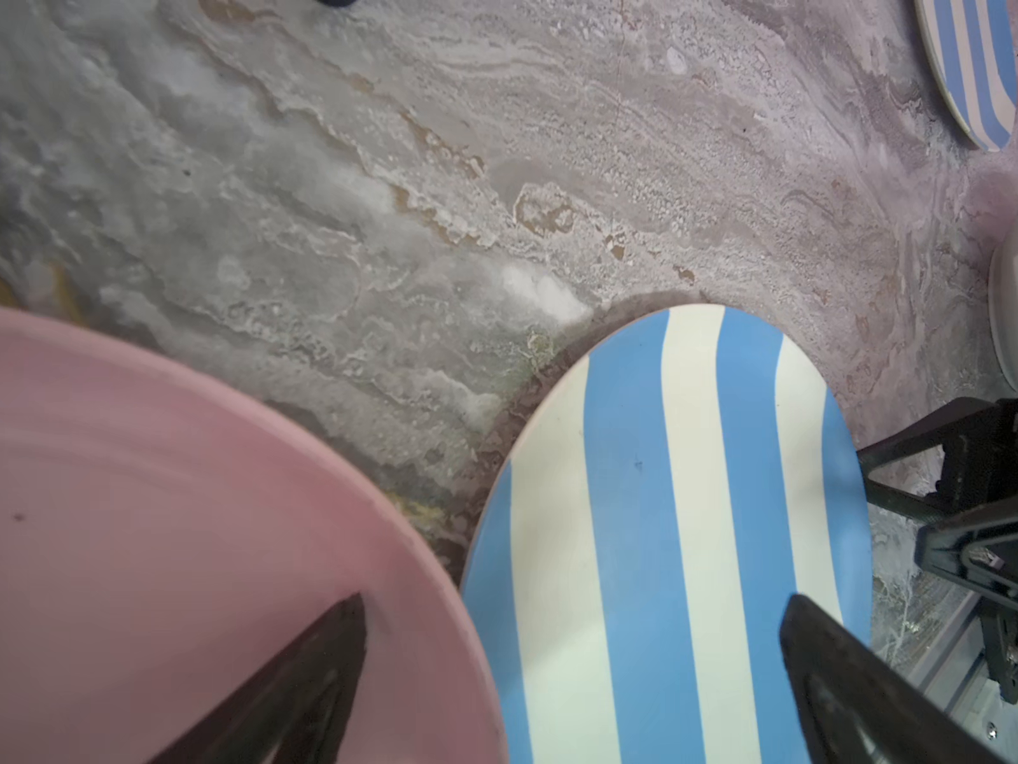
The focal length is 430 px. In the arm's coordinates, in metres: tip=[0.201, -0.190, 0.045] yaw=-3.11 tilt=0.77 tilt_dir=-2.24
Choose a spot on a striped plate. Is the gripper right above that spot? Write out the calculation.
Striped plate: pixel (677, 505)
Where the gripper would land: (522, 580)
Offset right in the picture: about 0.061 m
Offset up in the picture: about 0.013 m
Picture right, in the arm's axes = (cos(yaw), sin(yaw)) = (cos(-3.11), sin(-3.11)) = (-1.000, -0.032)
Picture up, in the arm's axes = (-sin(yaw), cos(yaw)) = (0.032, -1.000)
Move = offset right * picture right + offset up * picture up = 0.061 * (-1.000, -0.032) + 0.013 * (0.032, -1.000) = (-0.061, -0.015) m
New position = tip + move = (0.201, -0.190) + (-0.061, -0.015) = (0.140, -0.205) m
Distance to move = sqrt((-0.061)^2 + (-0.015)^2) = 0.063 m
Lined up (within 0.02 m)? 0.063 >= 0.02, so no
